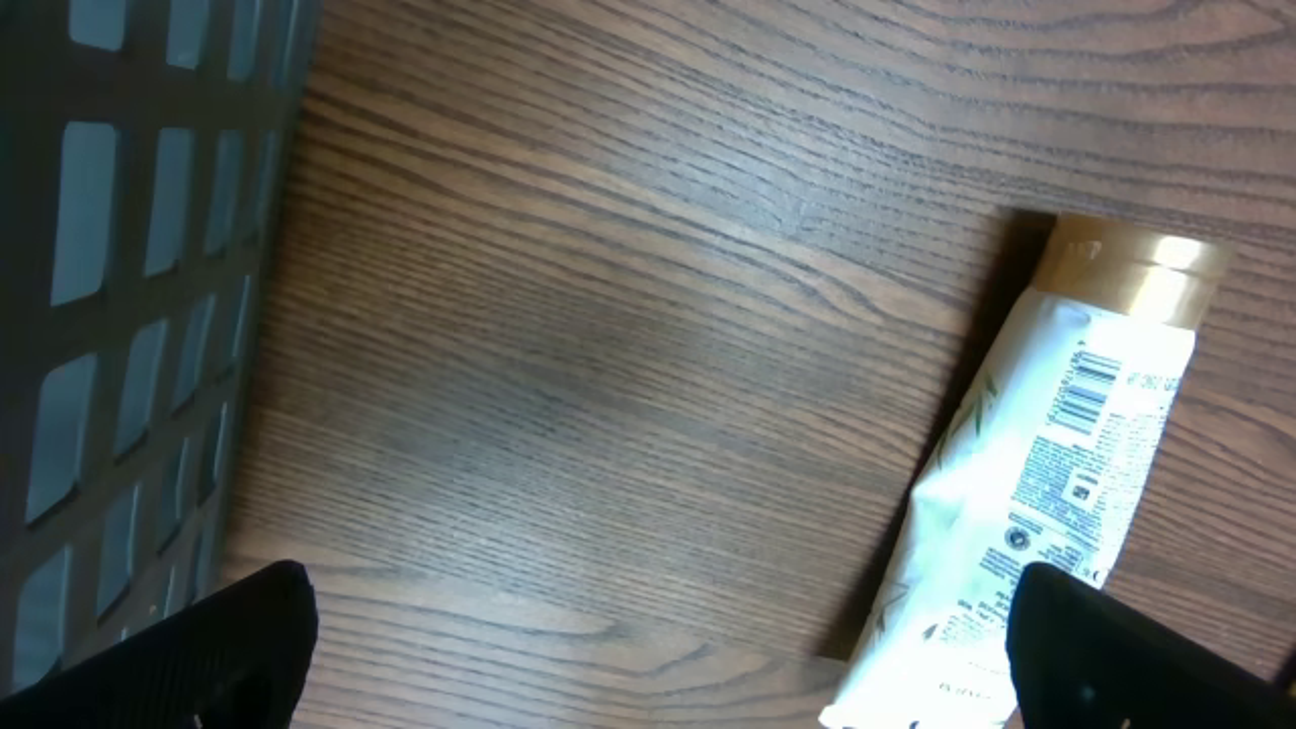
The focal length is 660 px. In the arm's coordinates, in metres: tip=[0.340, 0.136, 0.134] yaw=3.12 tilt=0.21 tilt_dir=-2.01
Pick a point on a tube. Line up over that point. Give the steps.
Tube: at (1027, 489)
Spot straight below the gripper: (614, 354)
Error right in the picture ≈ 0.148 m
Error up in the picture ≈ -0.047 m
Picture right, in the arm's axes = (cos(yaw), sin(yaw)) = (cos(3.12), sin(3.12)) = (-1.000, 0.022)
Picture up, in the arm's axes = (-sin(yaw), cos(yaw)) = (-0.022, -1.000)
Move = error right × picture right + error up × picture up = 0.148 × (-1.000, 0.022) + (-0.047) × (-0.022, -1.000) = (-0.147, 0.050) m
New position = tip + move = (0.340, 0.136) + (-0.147, 0.050) = (0.193, 0.186) m
Distance to move = √((-0.147)² + 0.050²) = 0.155 m
Lined up before the move (within 0.02 m)? 0.155 ≥ 0.02, so no
